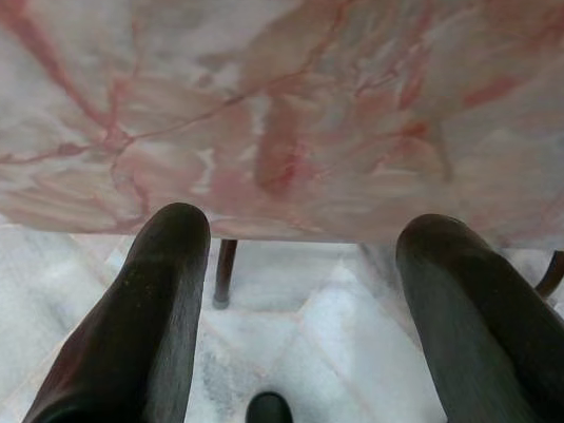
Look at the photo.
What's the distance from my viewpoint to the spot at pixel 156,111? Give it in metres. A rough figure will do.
0.21 metres
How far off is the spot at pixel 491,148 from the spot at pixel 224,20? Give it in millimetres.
163 millimetres
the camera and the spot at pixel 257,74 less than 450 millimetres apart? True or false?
true
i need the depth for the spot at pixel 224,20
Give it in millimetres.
155 millimetres
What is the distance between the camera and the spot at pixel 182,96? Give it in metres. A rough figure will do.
0.20 metres
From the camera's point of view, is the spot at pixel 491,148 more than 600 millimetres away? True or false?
false
